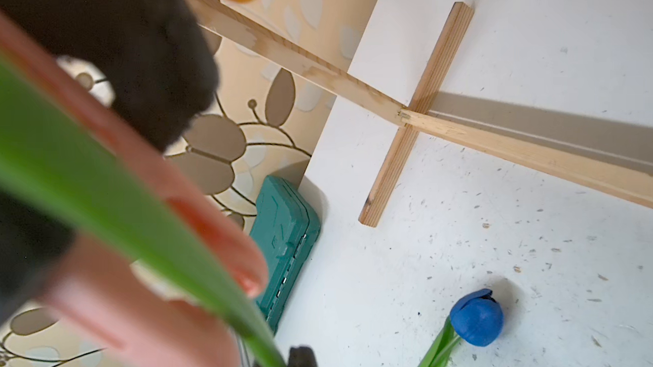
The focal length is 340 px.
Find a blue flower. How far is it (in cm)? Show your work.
Pixel: (477, 314)
Endpoints: (456, 331), (500, 307)
Size in pixels = sqrt((500 - 456)^2 + (331 - 307)^2) = 50 px
Actual size ≈ 3.9 cm
Depth = focal length * actual size / size in pixels = 340 * 3.9 / 50 = 26.5 cm
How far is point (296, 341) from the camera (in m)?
0.537
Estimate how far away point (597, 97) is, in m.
0.265
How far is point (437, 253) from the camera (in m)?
0.354
